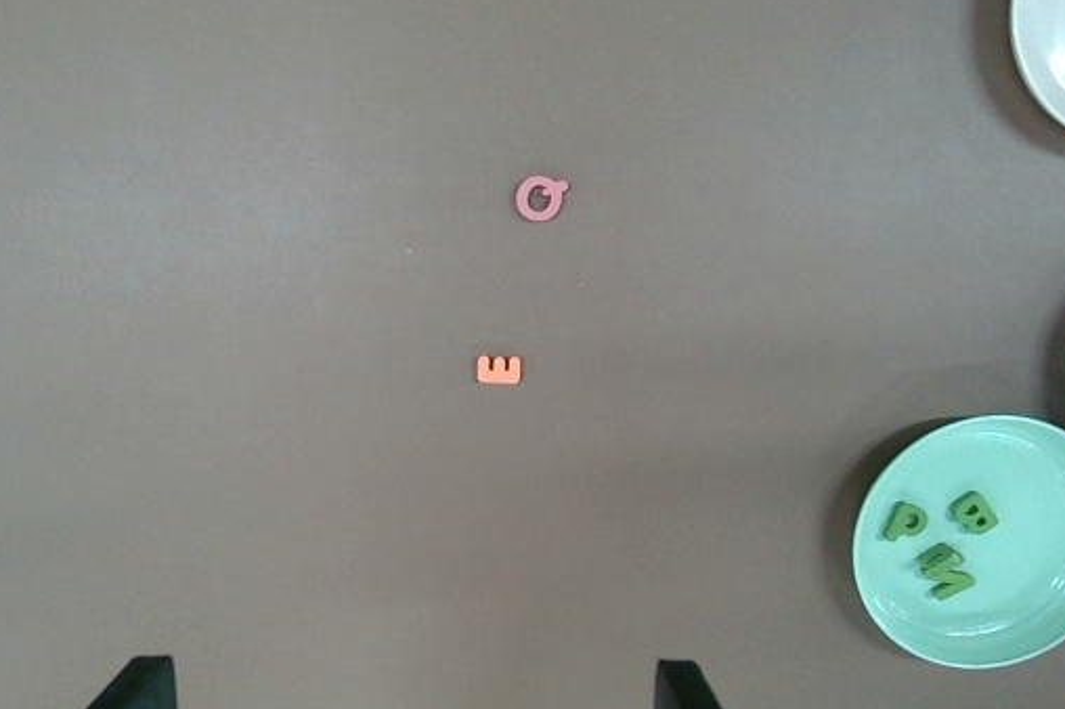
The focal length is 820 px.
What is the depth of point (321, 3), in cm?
58.1
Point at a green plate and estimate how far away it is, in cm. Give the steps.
Position in the image: (1049, 577)
Edges: (988, 416), (988, 668)
Apparent size = 668 − 416 = 252 px
Physical size ≈ 19.8 cm
Distance = focal length × physical size / apparent size = 820 × 19.8 / 252 = 64.4 cm
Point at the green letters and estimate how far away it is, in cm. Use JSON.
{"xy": [948, 582], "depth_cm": 62.6}
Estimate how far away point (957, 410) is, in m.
0.614
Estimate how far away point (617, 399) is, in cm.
62.1
